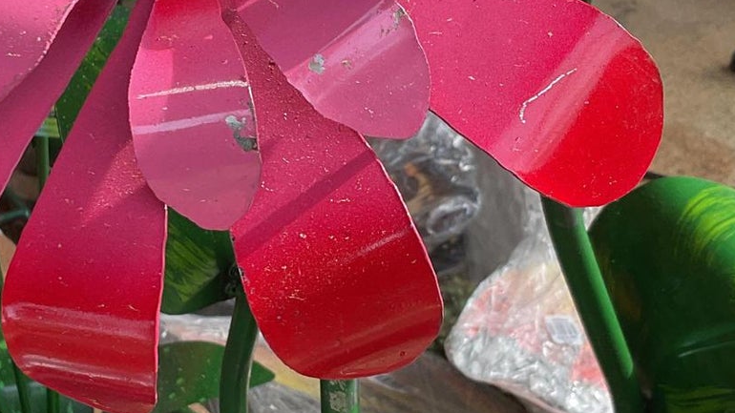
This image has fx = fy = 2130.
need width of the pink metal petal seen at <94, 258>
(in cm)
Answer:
That'd be about 4.9 cm.
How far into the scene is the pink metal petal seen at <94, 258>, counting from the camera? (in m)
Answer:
Close to 0.718 m.
